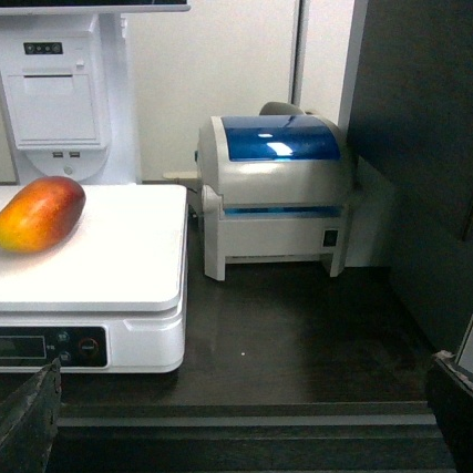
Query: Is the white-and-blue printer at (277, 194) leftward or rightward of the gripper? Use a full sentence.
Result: Aligning the TCP with the white-and-blue printer at (277, 194) requires a shift to the right.
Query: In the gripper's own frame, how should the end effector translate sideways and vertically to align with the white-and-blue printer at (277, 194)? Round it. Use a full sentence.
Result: The in-plane displacement from the gripper axis to the white-and-blue printer at (277, 194) amounts to 7 centimeters right and 10 centimeters down.
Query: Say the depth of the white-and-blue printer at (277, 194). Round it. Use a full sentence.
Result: The distance from the camera to the white-and-blue printer at (277, 194) is 50 centimeters.
